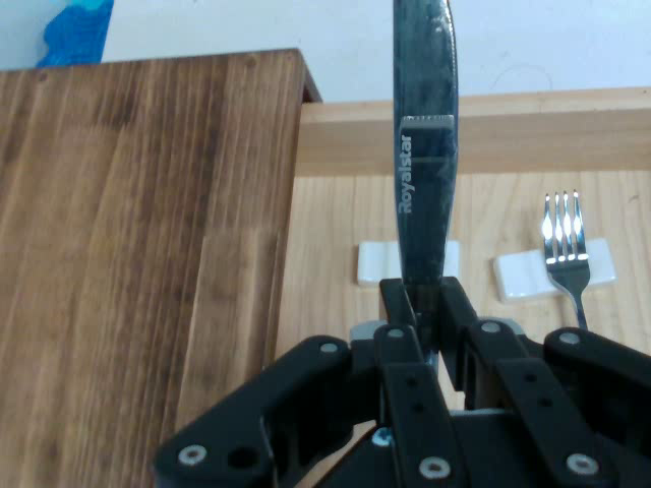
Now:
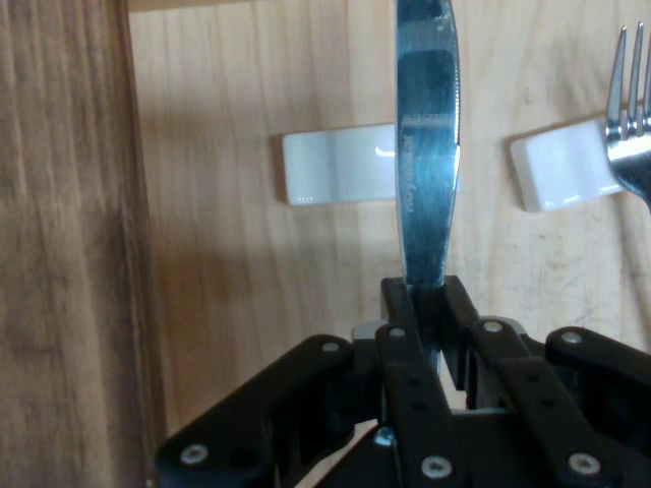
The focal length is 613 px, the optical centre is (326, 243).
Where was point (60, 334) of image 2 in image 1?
[237, 289]
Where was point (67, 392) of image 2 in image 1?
[234, 317]
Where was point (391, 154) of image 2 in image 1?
hidden
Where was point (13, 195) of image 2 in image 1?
[231, 225]
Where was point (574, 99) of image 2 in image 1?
[533, 241]
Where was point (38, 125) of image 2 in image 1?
[249, 197]
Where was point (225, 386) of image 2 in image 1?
hidden
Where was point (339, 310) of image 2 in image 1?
hidden
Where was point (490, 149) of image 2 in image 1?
[481, 265]
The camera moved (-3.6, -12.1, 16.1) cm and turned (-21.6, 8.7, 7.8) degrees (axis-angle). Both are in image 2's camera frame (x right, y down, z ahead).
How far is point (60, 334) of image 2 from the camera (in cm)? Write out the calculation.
Same point in image 1: (237, 289)
Lens distortion: small
With the camera's turn undone = (237, 289) rotated by (21.6, -8.7, -7.8) degrees = (124, 69)
Disparity in y = 69 - 334 = -265 px
Pixels from centre = 69 - 243 = -174 px
Depth = (focal length * move down - pixels from centre * move ahead) / disparity = (613 * (-12.1) - (-174) * 16.1) / (-265) = (-7417.3 - (-2801.4)) / (-265) = -4615.9 / (-265) = 17.4 cm
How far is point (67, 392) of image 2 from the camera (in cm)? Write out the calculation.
Same point in image 1: (234, 317)
Lens distortion: small
With the camera's turn undone = (234, 317) rotated by (21.6, -8.7, -7.8) degrees = (127, 100)
Disparity in y = 100 - 392 = -292 px
Pixels from centre = 100 - 243 = -143 px
Depth = (focal length * move down - pixels from centre * move ahead) / disparity = (613 * (-12.1) - (-143) * 16.1) / (-292) = (-7417.3 - (-2302.3)) / (-292) = -5115 / (-292) = 17.5 cm
